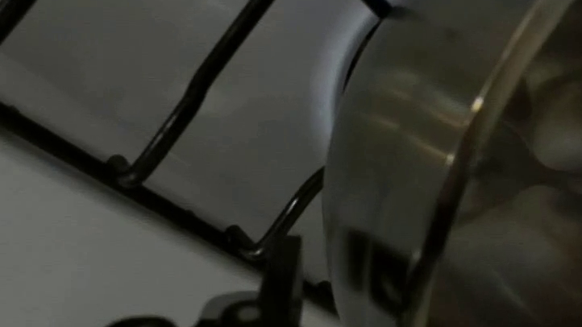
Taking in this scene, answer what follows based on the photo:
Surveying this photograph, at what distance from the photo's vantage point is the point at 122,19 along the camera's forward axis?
8.79 inches

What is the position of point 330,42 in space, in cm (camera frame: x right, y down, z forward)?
(1.7, -5.1, 25.4)

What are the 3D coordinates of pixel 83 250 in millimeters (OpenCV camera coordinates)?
(-79, 34, 233)

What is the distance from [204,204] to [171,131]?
0.166ft

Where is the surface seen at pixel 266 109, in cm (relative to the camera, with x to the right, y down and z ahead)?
(-1.0, -2.2, 25.3)

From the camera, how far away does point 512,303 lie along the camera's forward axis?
0.22 metres

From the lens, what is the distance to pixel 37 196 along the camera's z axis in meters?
0.22

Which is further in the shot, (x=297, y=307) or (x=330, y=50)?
(x=330, y=50)

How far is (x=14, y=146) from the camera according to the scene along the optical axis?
0.21 meters

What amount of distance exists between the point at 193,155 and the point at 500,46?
15.0 centimetres

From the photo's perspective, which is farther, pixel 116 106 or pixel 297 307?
pixel 116 106

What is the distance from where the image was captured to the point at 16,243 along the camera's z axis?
0.22 m

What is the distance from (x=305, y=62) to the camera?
0.25m

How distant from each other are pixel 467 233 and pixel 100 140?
14.3 centimetres

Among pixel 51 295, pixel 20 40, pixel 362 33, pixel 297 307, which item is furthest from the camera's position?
pixel 362 33

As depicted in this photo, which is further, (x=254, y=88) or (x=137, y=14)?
(x=254, y=88)

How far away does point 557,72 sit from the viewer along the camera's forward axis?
0.21m

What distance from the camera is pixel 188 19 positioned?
232 mm

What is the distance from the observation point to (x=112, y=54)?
22.4 cm

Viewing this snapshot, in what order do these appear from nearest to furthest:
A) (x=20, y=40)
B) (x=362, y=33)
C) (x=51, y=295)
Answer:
(x=20, y=40)
(x=51, y=295)
(x=362, y=33)

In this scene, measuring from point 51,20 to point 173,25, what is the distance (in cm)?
4.1

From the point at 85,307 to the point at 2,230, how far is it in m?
0.04

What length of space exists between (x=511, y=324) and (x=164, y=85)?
0.539ft
